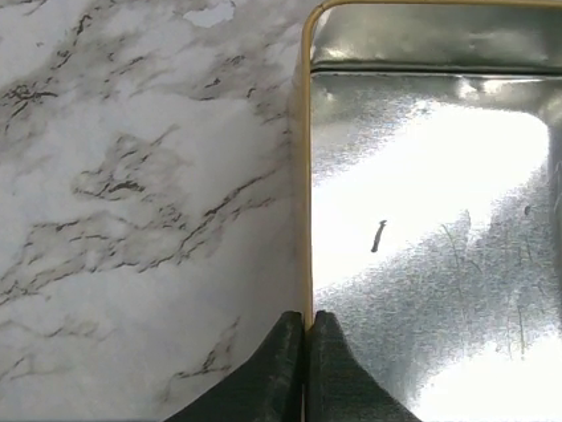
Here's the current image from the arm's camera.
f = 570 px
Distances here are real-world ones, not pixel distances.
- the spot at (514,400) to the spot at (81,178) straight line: 155mm.
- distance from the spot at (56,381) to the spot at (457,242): 131mm.
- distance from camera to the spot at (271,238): 185mm.
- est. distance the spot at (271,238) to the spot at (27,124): 81mm.
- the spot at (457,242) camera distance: 184mm.
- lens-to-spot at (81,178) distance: 182mm.
